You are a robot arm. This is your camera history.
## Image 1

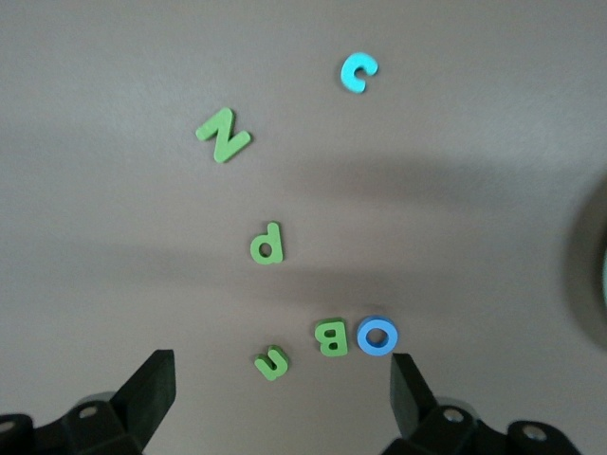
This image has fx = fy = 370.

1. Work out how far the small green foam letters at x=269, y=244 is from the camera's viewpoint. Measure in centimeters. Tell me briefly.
About 28.4 centimetres from the camera.
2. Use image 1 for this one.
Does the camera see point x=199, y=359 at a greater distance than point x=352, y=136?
yes
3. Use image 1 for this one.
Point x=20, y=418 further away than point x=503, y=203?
no
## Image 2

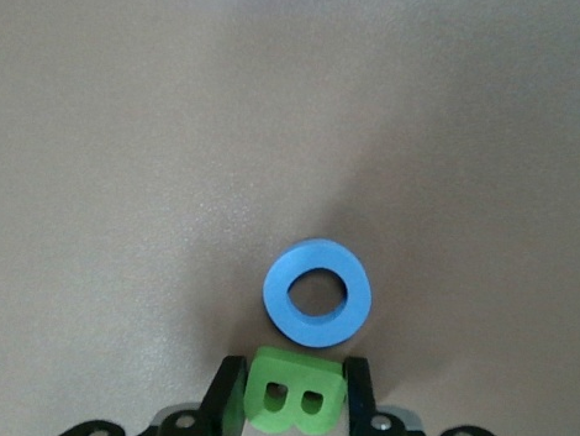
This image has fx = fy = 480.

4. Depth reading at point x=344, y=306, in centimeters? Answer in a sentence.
I'd estimate 14.3 centimetres.
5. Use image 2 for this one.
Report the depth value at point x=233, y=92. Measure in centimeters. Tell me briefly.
Roughly 14.6 centimetres from the viewpoint.
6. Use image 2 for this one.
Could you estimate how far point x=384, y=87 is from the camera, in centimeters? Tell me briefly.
Roughly 14.2 centimetres from the viewpoint.
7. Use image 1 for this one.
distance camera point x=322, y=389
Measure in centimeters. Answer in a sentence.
It's about 31.9 centimetres away.
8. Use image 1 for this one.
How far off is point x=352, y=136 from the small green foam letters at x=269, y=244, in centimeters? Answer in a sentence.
That's roughly 10.2 centimetres.
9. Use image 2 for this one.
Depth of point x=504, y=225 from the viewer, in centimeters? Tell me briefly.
14.3 centimetres, roughly.
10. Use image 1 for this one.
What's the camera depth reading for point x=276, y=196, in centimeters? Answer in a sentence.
Point x=276, y=196 sits about 28.2 centimetres away.
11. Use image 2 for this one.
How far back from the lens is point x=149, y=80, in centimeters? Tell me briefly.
14.9 centimetres, roughly.
